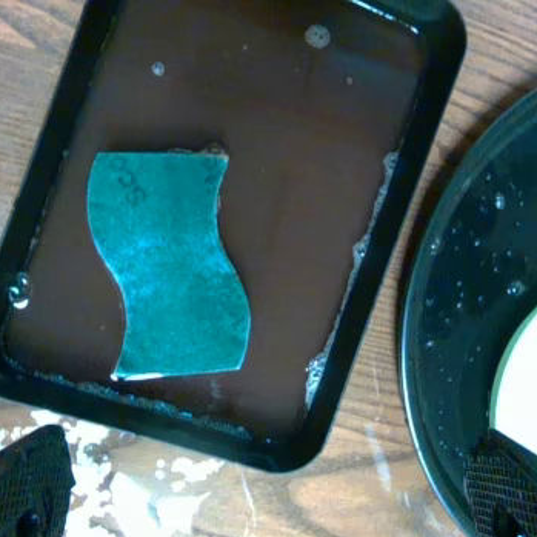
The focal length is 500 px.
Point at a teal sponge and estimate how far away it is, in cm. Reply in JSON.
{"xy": [166, 262], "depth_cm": 27.7}
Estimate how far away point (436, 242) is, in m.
0.305
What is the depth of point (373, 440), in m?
0.315
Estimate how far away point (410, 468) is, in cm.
32.1
